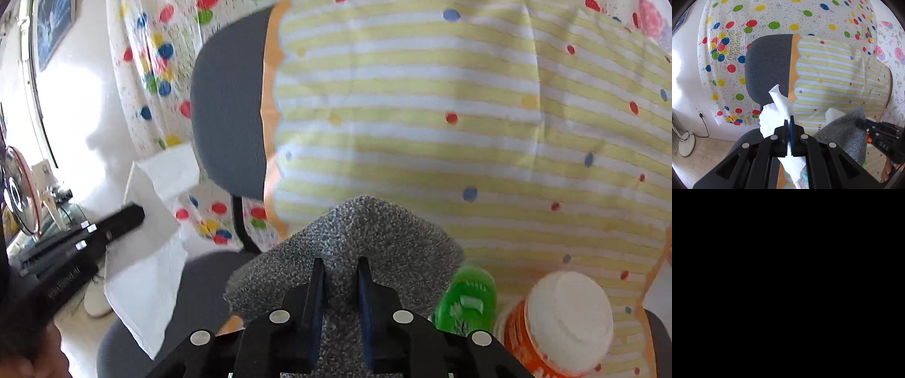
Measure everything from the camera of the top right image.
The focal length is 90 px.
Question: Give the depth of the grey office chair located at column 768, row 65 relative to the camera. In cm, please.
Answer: 27.7 cm

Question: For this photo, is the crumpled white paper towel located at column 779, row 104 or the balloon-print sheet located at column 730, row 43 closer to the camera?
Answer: The crumpled white paper towel

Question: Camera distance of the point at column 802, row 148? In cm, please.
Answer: 6.9 cm

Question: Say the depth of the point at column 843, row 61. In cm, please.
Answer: 24.3 cm

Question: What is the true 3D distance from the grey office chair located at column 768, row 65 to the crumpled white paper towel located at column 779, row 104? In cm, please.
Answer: 19.8 cm

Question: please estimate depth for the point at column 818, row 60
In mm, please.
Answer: 259 mm

